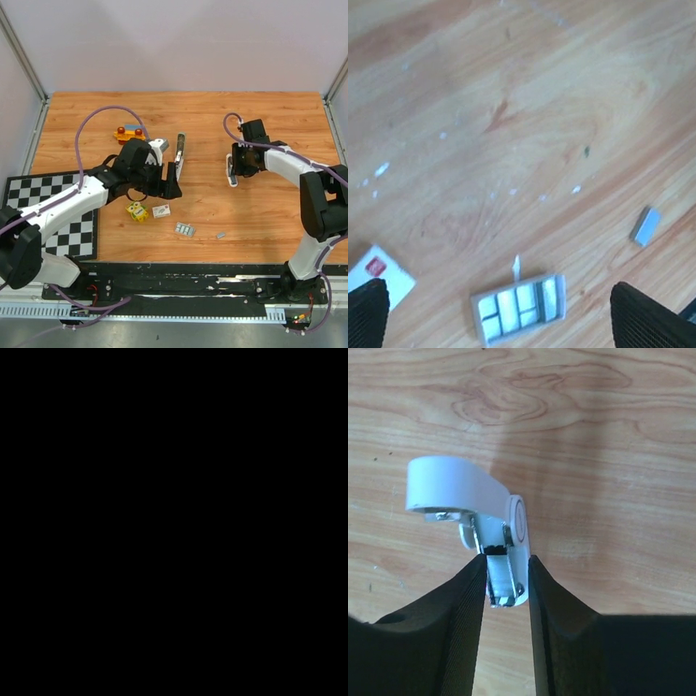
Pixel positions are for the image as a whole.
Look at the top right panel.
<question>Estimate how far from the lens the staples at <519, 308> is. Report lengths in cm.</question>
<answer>About 28.6 cm.</answer>
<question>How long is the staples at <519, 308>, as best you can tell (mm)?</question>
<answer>60 mm end to end.</answer>
